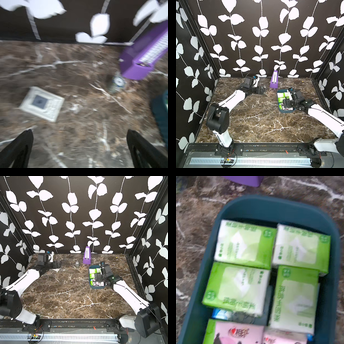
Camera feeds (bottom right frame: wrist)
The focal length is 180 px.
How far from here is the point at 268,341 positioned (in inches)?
8.02

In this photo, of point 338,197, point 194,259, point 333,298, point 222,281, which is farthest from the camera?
point 338,197

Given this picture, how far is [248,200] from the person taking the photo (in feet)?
0.83

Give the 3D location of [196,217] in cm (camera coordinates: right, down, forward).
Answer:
(-10.5, -6.6, 32.5)

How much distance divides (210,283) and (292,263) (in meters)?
0.10

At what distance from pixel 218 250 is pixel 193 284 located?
83 mm

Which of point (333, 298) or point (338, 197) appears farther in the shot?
point (338, 197)

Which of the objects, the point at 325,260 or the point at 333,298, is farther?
the point at 325,260

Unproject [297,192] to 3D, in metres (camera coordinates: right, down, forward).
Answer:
(0.070, -0.116, 0.333)

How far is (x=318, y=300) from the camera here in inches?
9.38

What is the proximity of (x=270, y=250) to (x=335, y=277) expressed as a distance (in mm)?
86

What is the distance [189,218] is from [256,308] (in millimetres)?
199

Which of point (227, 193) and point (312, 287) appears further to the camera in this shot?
point (227, 193)

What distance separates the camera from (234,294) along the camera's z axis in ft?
0.71

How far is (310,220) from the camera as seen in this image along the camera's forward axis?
25.3cm

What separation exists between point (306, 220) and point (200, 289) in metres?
0.16

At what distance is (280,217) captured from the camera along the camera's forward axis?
0.27 metres

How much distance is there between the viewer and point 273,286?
0.24 meters

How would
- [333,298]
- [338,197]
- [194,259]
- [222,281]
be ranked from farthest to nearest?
[338,197]
[194,259]
[222,281]
[333,298]

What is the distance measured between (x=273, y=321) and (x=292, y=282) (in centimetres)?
4.9

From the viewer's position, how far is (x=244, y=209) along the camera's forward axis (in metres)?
0.27

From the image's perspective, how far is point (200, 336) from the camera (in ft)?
0.75

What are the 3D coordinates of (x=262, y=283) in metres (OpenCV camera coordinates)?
(0.004, 0.027, 0.216)
